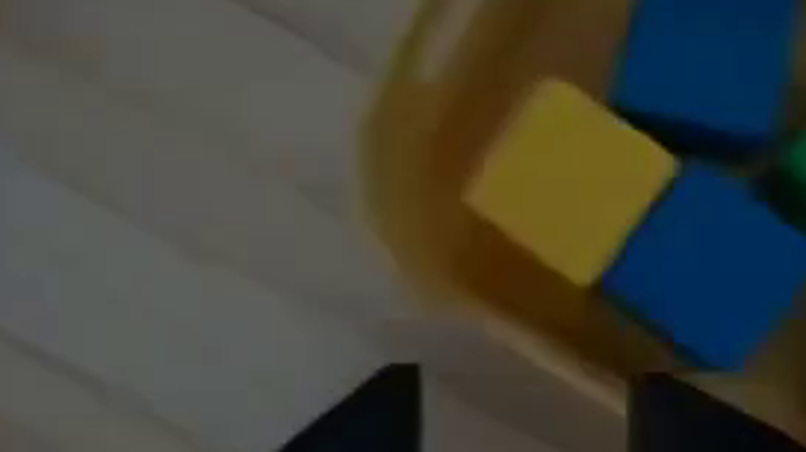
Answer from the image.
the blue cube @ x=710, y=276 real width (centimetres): 3.1
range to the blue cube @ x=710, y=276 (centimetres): 17.9
